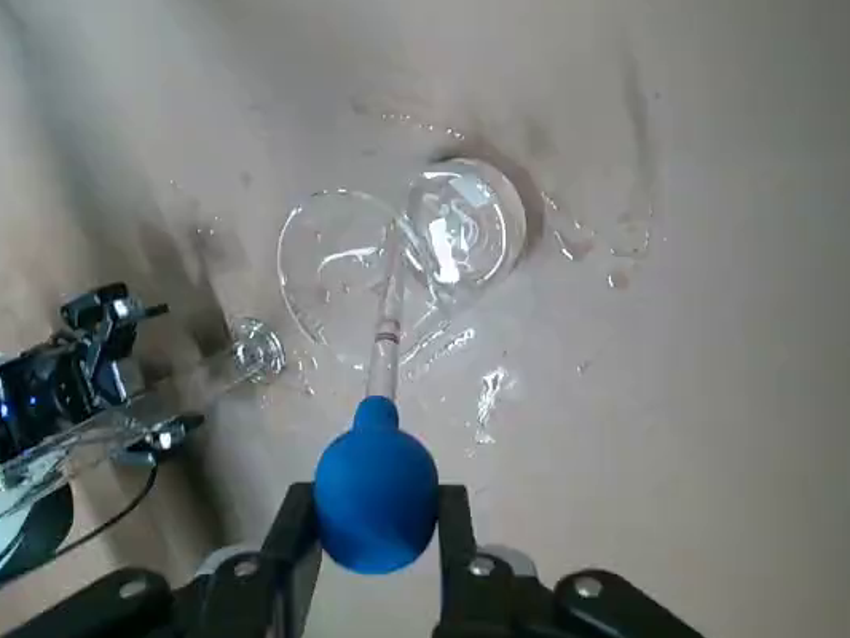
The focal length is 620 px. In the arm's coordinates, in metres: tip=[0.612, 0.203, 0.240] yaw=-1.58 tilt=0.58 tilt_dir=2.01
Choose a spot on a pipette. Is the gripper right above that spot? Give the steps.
Pipette: pixel (373, 485)
Spot straight below the gripper: (381, 512)
Offset right in the picture ~ 0.008 m
Offset up in the picture ~ 0.019 m
Picture right, in the arm's axes = (cos(yaw), sin(yaw)) = (cos(-1.58), sin(-1.58)) = (-0.009, -1.000)
Picture up, in the arm's axes = (-sin(yaw), cos(yaw)) = (1.000, -0.009)
Move = offset right * picture right + offset up * picture up = 0.008 * (-0.009, -1.000) + 0.019 * (1.000, -0.009) = (0.019, -0.008) m
New position = tip + move = (0.612, 0.203) + (0.019, -0.008) = (0.631, 0.195) m
Distance to move = sqrt(0.019**2 + (-0.008)**2) = 0.021 m
Lined up (within 0.02 m)? 0.021 >= 0.02, so no
